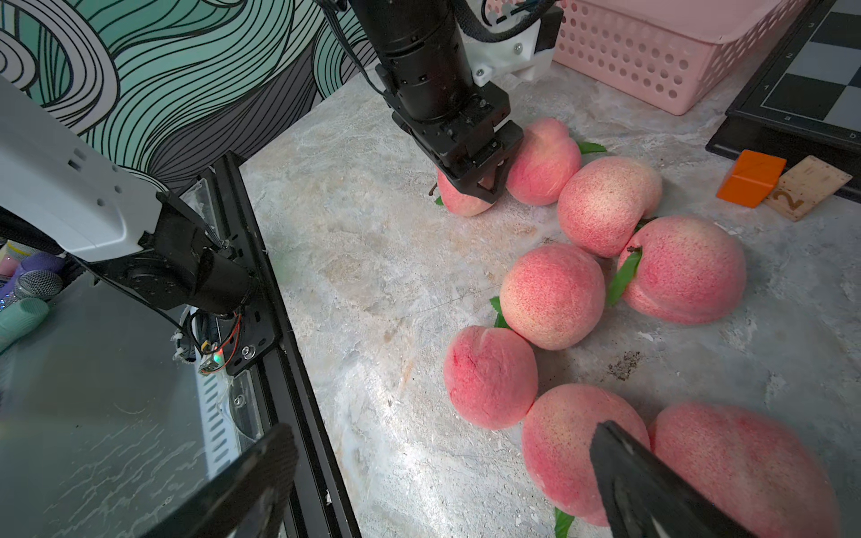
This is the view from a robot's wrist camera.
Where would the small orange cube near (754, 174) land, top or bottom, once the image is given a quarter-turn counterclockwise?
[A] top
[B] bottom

[A]

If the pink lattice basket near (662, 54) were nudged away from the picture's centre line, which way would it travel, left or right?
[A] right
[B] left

[A]

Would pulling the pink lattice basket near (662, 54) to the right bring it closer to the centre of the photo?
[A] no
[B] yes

[A]

